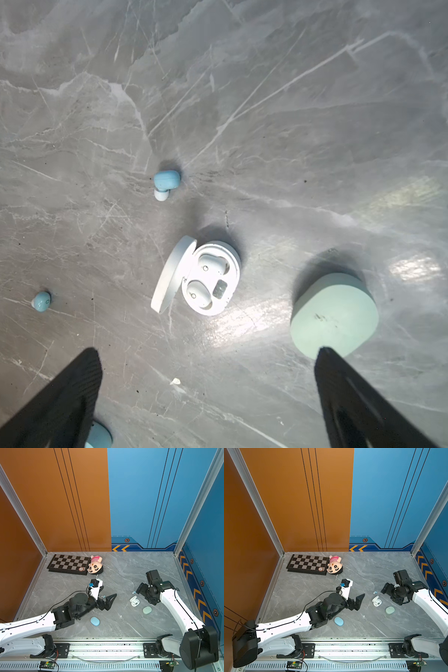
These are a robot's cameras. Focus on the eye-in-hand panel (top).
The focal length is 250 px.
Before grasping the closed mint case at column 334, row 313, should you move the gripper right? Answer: Yes.
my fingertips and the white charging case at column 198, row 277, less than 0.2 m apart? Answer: Yes.
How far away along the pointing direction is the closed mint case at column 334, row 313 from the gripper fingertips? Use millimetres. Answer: 54
